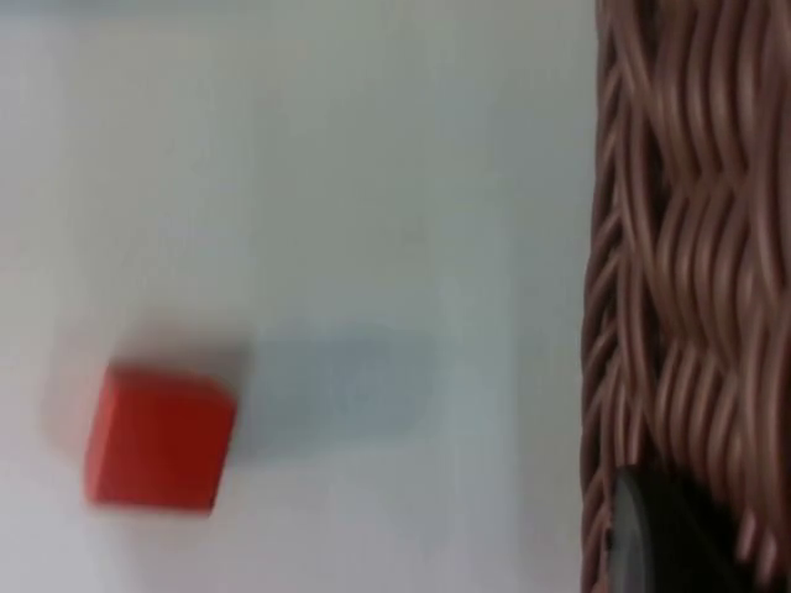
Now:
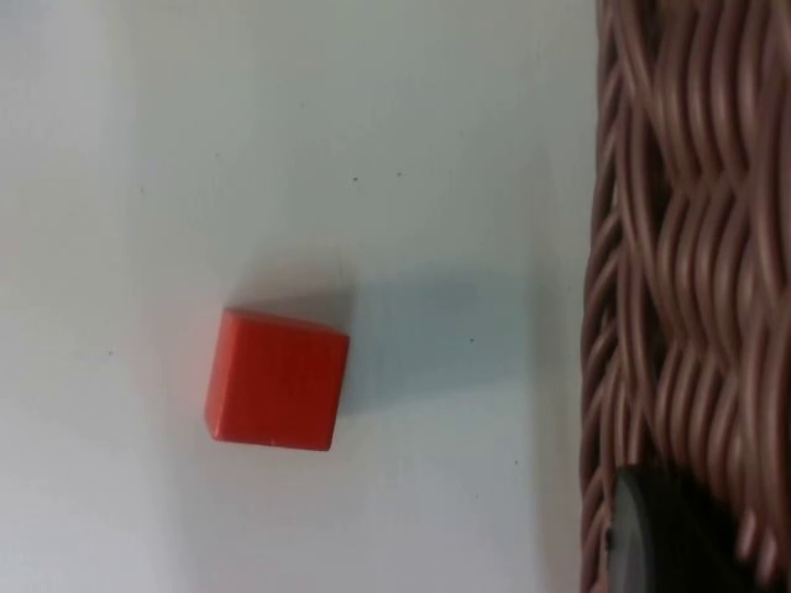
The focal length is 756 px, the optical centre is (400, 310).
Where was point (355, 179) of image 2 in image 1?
[256, 236]
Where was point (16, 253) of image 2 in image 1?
out of view
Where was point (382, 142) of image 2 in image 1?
[286, 200]
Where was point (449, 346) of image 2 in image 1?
[343, 404]
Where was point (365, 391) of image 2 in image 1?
[254, 447]
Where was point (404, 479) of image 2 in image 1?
[290, 536]
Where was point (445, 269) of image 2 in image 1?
[343, 328]
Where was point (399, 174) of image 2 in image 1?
[302, 233]
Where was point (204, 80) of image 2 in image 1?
[102, 130]
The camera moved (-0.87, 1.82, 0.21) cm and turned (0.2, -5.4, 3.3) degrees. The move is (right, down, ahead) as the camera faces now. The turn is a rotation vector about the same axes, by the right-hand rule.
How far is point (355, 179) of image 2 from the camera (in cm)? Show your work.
Match in image 1: (256, 236)
Lens distortion: small
Corrected for the turn = (256, 236) rotated by (-0.2, 5.4, -3.3) degrees = (325, 246)
Parallax in y = 246 - 179 = 67 px
Pixels from centre = 246 - 310 = -64 px
Depth = (focal length · move down - pixels from centre · move ahead) / parallax = (756 · 1.82 - (-64) · 0.21) / 67 = (1375.92 - (-13.44)) / 67 = 1389.36 / 67 = 20.7 cm
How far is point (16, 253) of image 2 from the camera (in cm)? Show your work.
Match in image 1: out of view, so can't triangulate
Depth by eye ≈ 18.4 cm
